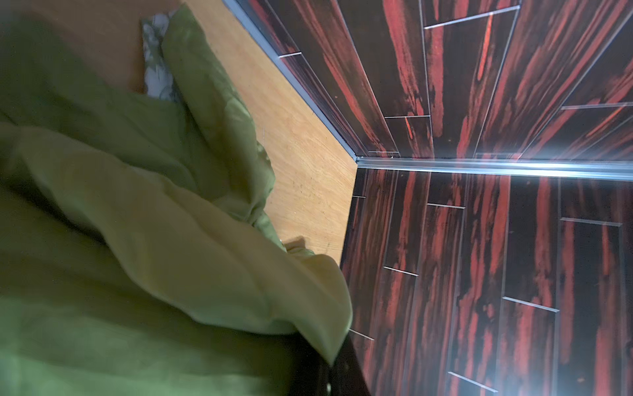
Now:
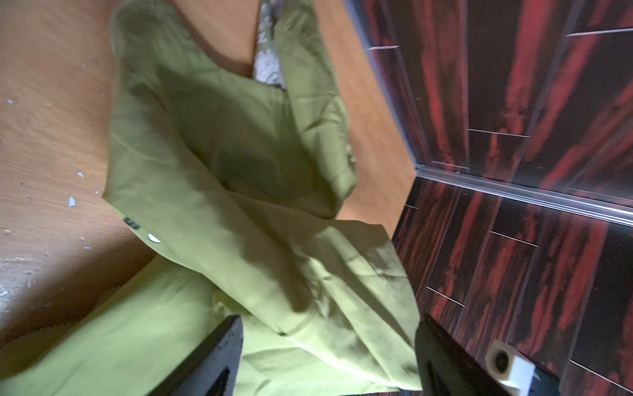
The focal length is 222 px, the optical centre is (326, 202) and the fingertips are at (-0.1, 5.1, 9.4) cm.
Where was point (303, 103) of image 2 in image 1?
[203, 111]
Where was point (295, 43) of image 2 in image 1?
[184, 57]
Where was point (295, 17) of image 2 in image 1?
[180, 33]
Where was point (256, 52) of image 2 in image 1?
[145, 69]
